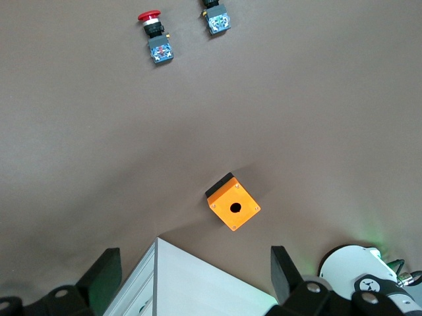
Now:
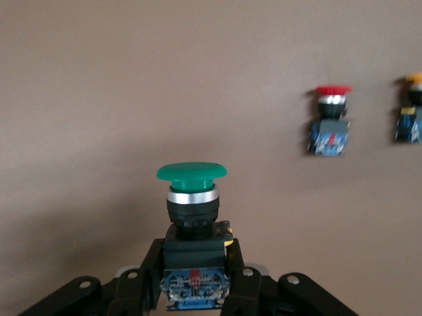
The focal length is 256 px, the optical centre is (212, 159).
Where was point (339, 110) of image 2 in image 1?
[158, 28]
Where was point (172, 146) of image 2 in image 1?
[65, 93]
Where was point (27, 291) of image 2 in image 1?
[18, 225]
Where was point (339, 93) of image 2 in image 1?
[152, 17]
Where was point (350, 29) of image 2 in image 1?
out of view
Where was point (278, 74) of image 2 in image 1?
[112, 17]
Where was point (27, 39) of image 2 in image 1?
out of view
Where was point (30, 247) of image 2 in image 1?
[4, 196]
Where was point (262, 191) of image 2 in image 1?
[139, 102]
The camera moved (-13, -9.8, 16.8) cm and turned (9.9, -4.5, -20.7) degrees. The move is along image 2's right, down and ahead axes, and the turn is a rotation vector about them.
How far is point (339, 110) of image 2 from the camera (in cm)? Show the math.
Same point in image 1: (158, 28)
Lens distortion: small
With the camera's turn undone = (158, 28) rotated by (-9.9, 4.5, 20.7) degrees = (220, 74)
Shift in x = 220 - 339 = -119 px
Pixels from centre = 220 - 212 = 8 px
Depth = (focal length * move right - pixels from centre * move ahead) / shift = (256 * (-13) - 8 * 16.8) / (-119) = (-3328 - 134.4) / (-119) = -3462.4 / (-119) = 29.1 cm
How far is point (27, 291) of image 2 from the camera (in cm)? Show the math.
Same point in image 1: (18, 225)
Lens distortion: small
With the camera's turn undone = (18, 225) rotated by (-9.9, 4.5, 20.7) degrees = (24, 199)
Shift in y = 199 - 291 = -92 px
Pixels from centre = 199 - 159 = 40 px
Depth = (focal length * move down - pixels from centre * move ahead) / shift = (256 * (-9.8) - 40 * 16.8) / (-92) = (-2508.8 - 672) / (-92) = -3180.8 / (-92) = 34.6 cm
